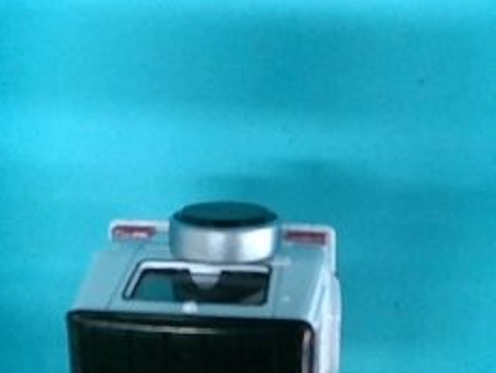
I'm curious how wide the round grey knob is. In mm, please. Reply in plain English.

Something like 21 mm.

